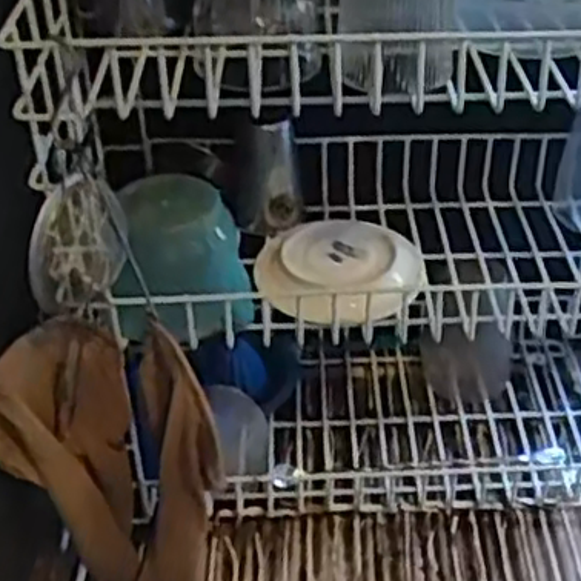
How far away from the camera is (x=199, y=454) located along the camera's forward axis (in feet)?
2.098

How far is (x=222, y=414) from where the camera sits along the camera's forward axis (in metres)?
0.850

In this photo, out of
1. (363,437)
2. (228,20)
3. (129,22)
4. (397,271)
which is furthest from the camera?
(363,437)

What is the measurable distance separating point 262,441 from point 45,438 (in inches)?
10.50

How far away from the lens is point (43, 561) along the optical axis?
738 millimetres

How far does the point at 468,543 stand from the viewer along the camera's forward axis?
2.597ft

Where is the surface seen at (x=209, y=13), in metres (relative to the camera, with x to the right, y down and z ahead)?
(-0.052, -0.179, 0.603)

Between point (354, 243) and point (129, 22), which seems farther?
point (354, 243)

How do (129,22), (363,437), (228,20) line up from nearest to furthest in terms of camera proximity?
(228,20) < (129,22) < (363,437)

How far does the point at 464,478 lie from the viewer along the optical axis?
82.5cm

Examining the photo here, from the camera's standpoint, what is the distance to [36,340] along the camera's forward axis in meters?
0.623

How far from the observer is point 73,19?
0.675m

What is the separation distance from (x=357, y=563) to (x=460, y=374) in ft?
0.724

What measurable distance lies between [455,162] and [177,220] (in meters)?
0.279

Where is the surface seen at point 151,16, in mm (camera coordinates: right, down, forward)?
(-101, -199, 678)

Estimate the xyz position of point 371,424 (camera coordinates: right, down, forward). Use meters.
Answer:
(0.075, 0.124, 0.884)

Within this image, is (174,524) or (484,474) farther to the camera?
(484,474)

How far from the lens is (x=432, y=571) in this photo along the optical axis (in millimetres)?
788

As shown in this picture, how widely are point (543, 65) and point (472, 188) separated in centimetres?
21.5

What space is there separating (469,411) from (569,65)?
0.368 metres

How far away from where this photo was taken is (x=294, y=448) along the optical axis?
878 millimetres

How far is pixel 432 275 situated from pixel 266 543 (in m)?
0.267

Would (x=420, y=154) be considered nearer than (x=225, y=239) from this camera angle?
No
